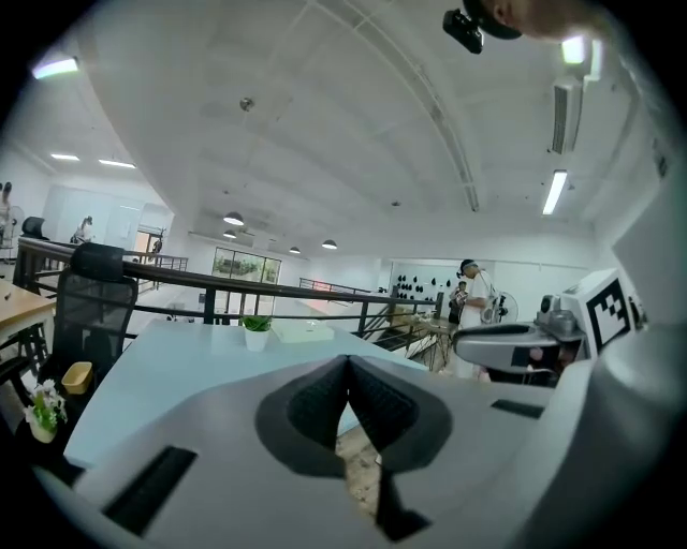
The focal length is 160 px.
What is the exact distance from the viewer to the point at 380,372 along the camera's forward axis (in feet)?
0.261

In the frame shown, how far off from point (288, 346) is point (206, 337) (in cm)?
38.6

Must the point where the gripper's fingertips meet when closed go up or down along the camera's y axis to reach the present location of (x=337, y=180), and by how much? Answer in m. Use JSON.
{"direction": "up", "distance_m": 2.441}

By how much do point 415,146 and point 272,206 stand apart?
4707mm

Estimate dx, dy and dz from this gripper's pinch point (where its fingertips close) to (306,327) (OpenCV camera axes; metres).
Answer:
(-0.218, 0.246, 0.787)

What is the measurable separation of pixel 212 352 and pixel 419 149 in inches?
143.45

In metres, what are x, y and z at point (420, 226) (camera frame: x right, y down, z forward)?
(2.145, -1.367, 4.136)

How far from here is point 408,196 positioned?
378.9 cm

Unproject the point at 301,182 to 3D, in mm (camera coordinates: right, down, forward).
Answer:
(-1117, -2495, 3901)

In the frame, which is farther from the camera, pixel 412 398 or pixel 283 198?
pixel 283 198

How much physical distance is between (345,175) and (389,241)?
231.1cm

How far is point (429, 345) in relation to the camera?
3006mm

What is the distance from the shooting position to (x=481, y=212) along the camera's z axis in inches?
118.16

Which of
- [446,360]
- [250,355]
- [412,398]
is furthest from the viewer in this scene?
[446,360]

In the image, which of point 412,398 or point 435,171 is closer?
point 412,398

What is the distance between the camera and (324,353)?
0.737 meters

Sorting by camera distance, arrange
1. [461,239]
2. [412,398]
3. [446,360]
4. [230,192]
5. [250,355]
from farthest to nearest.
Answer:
1. [230,192]
2. [461,239]
3. [446,360]
4. [250,355]
5. [412,398]

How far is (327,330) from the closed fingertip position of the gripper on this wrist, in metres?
0.864

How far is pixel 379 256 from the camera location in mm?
4927

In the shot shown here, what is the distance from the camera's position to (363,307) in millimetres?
1687

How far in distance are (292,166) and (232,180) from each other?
1.976 m

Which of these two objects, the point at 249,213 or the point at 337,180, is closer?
the point at 337,180

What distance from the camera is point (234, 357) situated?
0.509 metres

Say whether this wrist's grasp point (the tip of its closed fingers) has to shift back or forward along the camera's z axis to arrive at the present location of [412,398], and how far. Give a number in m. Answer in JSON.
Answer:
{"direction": "back", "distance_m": 0.055}

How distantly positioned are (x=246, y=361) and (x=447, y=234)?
4.463 meters

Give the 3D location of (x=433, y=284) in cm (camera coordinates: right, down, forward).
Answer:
(314.5, 30.9, 521.0)

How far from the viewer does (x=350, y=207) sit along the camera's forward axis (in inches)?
191.04
